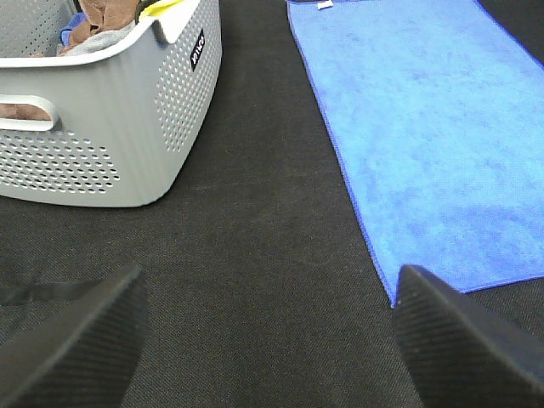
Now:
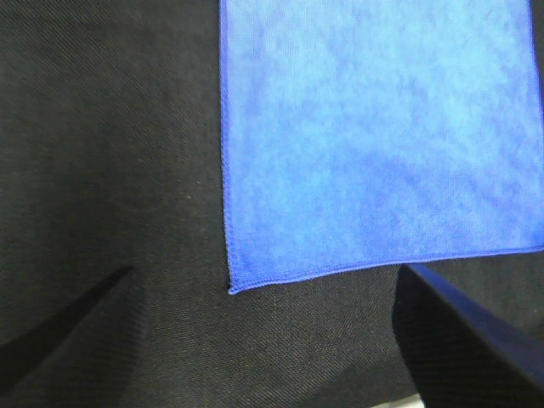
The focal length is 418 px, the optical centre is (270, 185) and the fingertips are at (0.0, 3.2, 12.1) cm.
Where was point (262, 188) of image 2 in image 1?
[394, 241]
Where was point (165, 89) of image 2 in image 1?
[317, 200]
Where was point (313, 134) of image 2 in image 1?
[420, 205]
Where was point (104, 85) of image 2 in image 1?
[284, 204]
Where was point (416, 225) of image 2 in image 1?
[538, 249]
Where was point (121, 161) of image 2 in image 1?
[301, 239]
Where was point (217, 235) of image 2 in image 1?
[371, 273]
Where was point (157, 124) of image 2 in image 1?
[317, 218]
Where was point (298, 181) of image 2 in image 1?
[420, 233]
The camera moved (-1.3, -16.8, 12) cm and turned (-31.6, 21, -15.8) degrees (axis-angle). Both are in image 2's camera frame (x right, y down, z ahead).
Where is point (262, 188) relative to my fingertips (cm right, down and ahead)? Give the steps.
In image 1: (394, 241)
Lens distortion: small
Without the rotation = (394, 241) rotated by (31.6, -21, 15.8) degrees = (251, 14)
Parallax in y = 14 - 188 = -174 px
Pixels from centre = 14 - 185 = -171 px
Depth = (focal length * move down - pixels from centre * move ahead) / parallax = (418 * (-16.8) - (-171) * 12) / (-174) = (-7022.4 - (-2052)) / (-174) = -4970.4 / (-174) = 28.6 cm
Right of the camera = (x - centre x) * depth / focal length = (262 - 270) * 28.6 / 418 = -0.5 cm
Down from the camera = (y - centre y) * depth / focal length = (188 - 185) * 28.6 / 418 = 0.2 cm
Offset = (right, down, depth) - fingertips = (-0.5, 0.2, 28.6) - (0.0, 3.2, 12.1) = (-0.5, -3.0, 16.5) cm
Between the fingers? no
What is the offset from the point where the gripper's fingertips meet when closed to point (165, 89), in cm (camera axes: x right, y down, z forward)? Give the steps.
In image 1: (317, 200)
Lens distortion: small
Without the rotation = (317, 200) rotated by (31.6, -21, 15.8) degrees = (184, -64)
Parallax in y = -64 - 89 = -153 px
Pixels from centre = -64 - 185 = -249 px
Depth = (focal length * move down - pixels from centre * move ahead) / parallax = (418 * (-16.8) - (-249) * 12) / (-153) = (-7022.4 - (-2988)) / (-153) = -4034.4 / (-153) = 26.4 cm
Right of the camera = (x - centre x) * depth / focal length = (165 - 270) * 26.4 / 418 = -6.6 cm
Down from the camera = (y - centre y) * depth / focal length = (89 - 185) * 26.4 / 418 = -6.1 cm
Offset = (right, down, depth) - fingertips = (-6.6, -6.1, 26.4) - (0.0, 3.2, 12.1) = (-6.6, -9.3, 14.3) cm
Between the fingers? no
